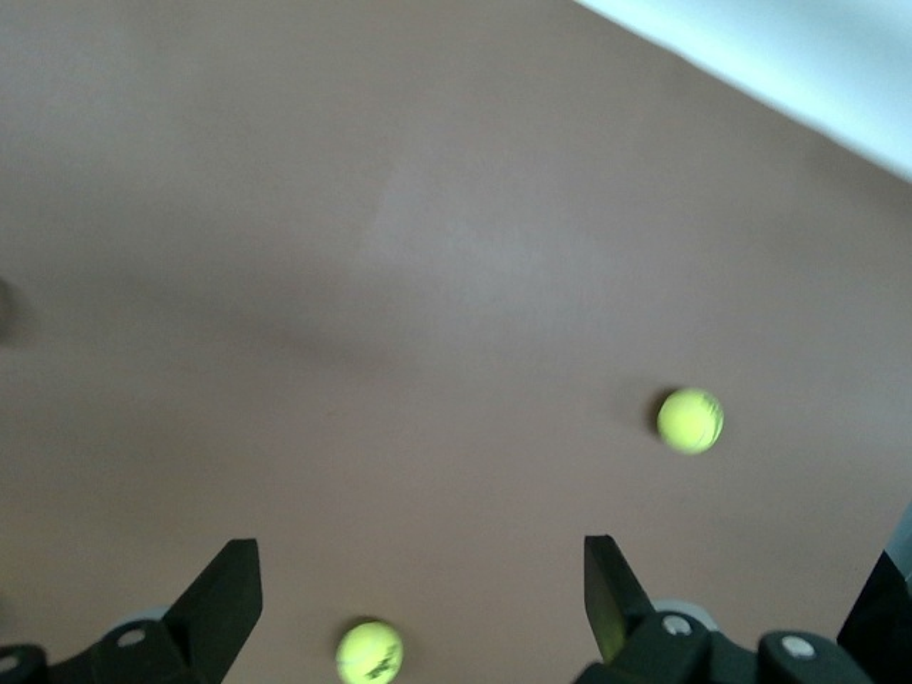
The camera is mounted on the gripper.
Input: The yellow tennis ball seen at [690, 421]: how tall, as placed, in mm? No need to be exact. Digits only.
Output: 56
